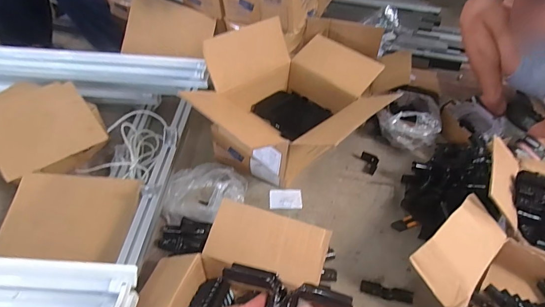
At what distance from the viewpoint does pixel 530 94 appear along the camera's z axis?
1.29m

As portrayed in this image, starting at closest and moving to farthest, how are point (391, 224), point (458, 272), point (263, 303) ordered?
point (263, 303)
point (458, 272)
point (391, 224)

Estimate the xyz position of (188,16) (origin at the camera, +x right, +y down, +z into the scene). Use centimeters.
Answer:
(-33.1, -54.0, 142.3)

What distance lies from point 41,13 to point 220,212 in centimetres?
135.7

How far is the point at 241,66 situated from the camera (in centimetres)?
103.9

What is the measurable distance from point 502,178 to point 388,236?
0.33 meters

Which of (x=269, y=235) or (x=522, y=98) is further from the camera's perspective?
(x=522, y=98)

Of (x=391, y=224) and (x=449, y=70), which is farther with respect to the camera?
(x=449, y=70)

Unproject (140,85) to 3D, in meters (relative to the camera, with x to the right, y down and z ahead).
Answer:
(-0.441, -0.229, 1.220)

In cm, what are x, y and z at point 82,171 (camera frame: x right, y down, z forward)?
(-57.8, 5.6, 111.3)

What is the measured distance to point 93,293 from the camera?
656 mm

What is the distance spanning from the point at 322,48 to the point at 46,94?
86.5 centimetres

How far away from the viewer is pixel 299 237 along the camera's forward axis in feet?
2.54

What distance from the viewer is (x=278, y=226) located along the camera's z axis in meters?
0.79

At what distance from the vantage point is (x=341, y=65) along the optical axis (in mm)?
1068

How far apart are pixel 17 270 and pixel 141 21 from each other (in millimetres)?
986

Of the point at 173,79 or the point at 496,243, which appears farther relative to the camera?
the point at 173,79

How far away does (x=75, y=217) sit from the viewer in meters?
0.94

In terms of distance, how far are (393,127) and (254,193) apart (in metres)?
0.53

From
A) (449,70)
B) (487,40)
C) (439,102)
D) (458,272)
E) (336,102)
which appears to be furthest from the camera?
(449,70)

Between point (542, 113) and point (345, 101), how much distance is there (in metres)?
0.80

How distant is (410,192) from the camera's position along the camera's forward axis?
1.03 metres

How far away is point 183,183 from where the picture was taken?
1.02m
